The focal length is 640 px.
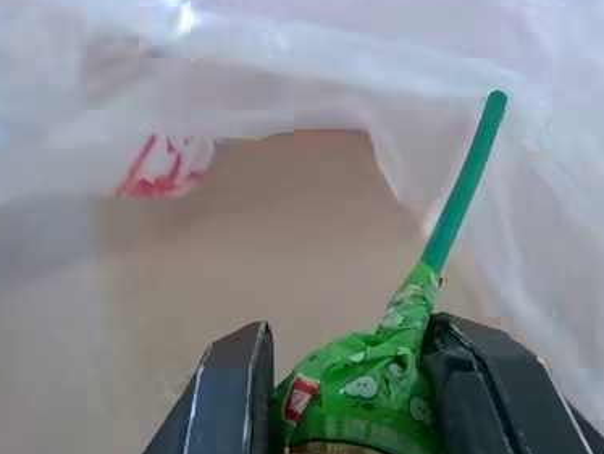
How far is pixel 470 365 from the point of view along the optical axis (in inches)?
2.99

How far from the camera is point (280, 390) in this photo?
83 mm

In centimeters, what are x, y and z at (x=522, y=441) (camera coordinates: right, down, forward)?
(2.2, 2.2, 6.3)

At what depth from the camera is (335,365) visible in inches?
3.24

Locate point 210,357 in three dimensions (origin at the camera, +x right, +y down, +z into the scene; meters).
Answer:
(-0.012, 0.017, 0.080)

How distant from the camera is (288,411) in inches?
3.10

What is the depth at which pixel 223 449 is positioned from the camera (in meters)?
0.06

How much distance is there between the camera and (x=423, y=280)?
0.10 metres

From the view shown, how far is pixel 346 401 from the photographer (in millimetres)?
76

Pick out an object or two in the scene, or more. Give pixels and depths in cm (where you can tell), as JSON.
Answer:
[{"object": "film", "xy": [167, 163]}, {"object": "green-wrapped lollipop", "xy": [351, 420], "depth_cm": 7.5}]

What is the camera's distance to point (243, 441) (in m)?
0.06
